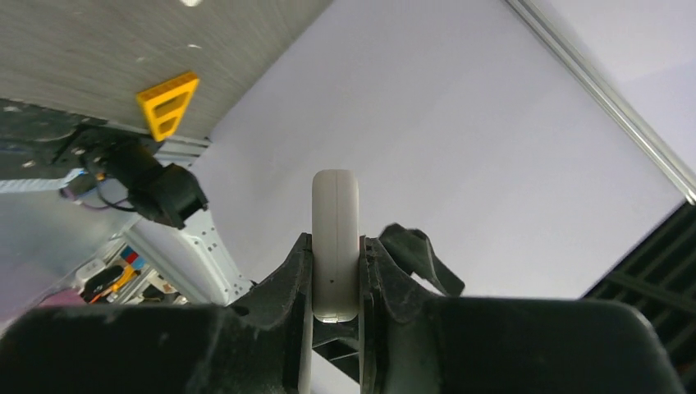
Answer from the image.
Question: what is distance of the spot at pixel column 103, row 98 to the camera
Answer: Approximately 0.435m.

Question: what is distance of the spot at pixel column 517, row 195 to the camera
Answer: Approximately 0.856m.

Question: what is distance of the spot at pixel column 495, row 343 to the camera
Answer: Approximately 0.032m.

